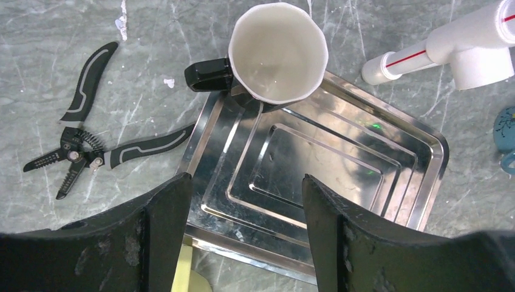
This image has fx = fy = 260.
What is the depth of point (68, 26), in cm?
27.7
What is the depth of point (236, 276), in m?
0.33
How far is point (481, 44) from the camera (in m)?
0.20
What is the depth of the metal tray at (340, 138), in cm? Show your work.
True size ≈ 26.1 cm
Edge pixels: (276, 271), (342, 79)
Size in pixels = √((342 - 276)² + (271 - 79)²) = 203 px
Distance = focal length × true size / size in pixels = 260 × 26.1 / 203 = 33.4 cm
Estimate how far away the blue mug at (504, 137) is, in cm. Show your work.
True size ≈ 9.6 cm
Edge pixels: (504, 109), (504, 170)
Size in pixels = 170 - 109 = 61 px
Distance = focal length × true size / size in pixels = 260 × 9.6 / 61 = 40.9 cm
